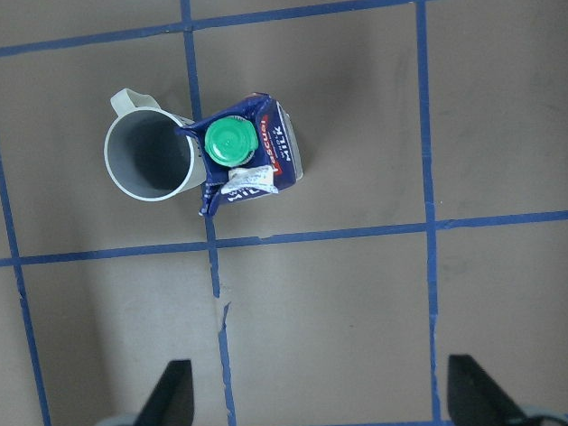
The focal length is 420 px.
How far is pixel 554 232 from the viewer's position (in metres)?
0.449

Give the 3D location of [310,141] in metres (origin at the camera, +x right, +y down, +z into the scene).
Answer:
(0.028, -0.077, 0.453)

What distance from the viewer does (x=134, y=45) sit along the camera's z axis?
0.452 metres

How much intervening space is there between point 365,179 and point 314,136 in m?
0.071

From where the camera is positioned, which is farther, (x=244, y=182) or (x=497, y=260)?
(x=497, y=260)

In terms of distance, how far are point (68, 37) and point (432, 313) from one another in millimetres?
503

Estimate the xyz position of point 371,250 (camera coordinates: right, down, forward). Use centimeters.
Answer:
(9.7, 4.2, 46.6)

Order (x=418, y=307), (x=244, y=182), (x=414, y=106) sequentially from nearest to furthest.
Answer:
(x=244, y=182), (x=414, y=106), (x=418, y=307)

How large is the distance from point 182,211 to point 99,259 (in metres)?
0.116

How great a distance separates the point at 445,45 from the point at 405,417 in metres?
0.419

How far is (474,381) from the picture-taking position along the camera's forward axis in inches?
4.89

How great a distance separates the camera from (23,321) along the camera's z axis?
20.15 inches

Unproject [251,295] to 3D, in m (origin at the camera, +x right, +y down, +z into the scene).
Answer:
(-0.038, 0.095, 0.485)

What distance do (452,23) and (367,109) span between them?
0.388 feet

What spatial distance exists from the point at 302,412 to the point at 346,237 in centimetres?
22.1

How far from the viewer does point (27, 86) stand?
46.7cm

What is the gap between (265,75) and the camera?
0.446m

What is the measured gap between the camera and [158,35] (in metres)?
0.448

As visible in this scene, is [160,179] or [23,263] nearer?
[160,179]

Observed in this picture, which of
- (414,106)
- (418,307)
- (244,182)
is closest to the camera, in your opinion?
(244,182)

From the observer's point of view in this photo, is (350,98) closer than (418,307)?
Yes

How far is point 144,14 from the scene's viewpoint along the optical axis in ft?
1.462

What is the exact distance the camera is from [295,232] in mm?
469
